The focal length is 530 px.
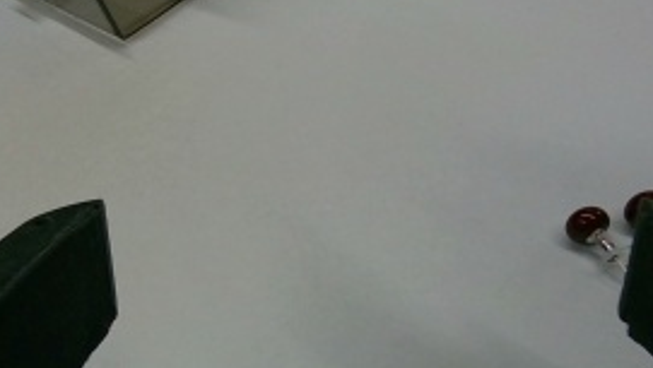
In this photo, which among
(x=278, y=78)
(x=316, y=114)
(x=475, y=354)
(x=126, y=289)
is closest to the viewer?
(x=475, y=354)

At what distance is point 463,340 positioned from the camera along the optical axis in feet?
0.445

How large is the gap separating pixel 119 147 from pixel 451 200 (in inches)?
5.54

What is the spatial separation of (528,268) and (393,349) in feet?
0.144

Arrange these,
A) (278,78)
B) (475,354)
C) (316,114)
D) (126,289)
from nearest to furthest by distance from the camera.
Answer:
1. (475,354)
2. (126,289)
3. (316,114)
4. (278,78)

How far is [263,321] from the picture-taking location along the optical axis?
0.151 meters

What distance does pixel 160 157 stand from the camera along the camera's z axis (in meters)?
0.211

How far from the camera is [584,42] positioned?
204 mm

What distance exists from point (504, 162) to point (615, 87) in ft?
0.172

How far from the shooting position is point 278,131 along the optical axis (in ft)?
0.678

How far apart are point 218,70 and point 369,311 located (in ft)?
0.481

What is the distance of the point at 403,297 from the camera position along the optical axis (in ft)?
0.482

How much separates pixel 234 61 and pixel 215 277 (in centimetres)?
12.0

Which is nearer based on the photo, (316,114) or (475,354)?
(475,354)

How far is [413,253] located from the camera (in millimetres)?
156

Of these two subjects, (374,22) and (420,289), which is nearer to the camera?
(420,289)

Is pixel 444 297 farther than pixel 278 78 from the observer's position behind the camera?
No

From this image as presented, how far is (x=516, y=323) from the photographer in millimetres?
136

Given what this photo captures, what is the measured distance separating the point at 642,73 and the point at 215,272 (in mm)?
164

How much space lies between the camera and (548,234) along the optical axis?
151 millimetres

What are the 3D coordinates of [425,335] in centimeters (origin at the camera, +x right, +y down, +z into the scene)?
(2.6, 4.0, 13.8)

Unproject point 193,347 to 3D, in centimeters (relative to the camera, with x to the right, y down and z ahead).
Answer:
(-3.8, 4.7, 15.0)

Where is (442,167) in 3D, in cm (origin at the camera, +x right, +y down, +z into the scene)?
(3.9, -0.6, 17.6)
